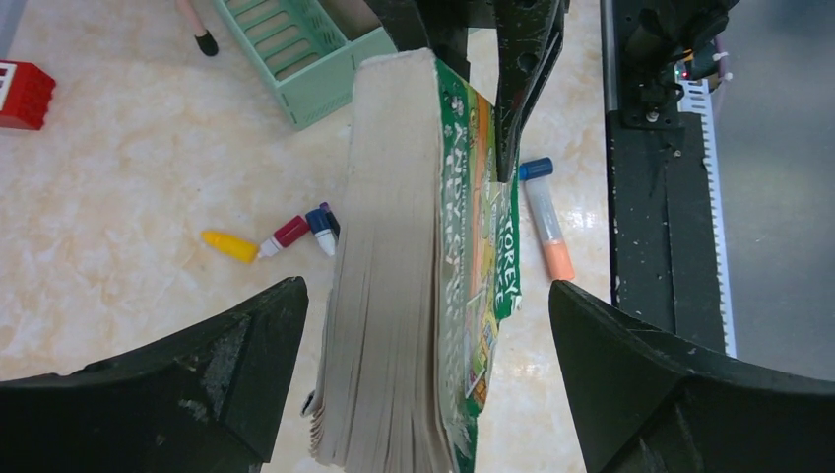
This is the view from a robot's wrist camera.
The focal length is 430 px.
Q1. If you convert top-origin pixel y to y-up coordinates using y' = height - y, which has the smaller y', the blue cap at (538, 168) or the green book?
A1. the green book

Q2. If the camera focused exactly on the green book, would the blue cap at (538, 168) be blurred because it lies behind the focus or in front of the focus?
A2. behind the focus

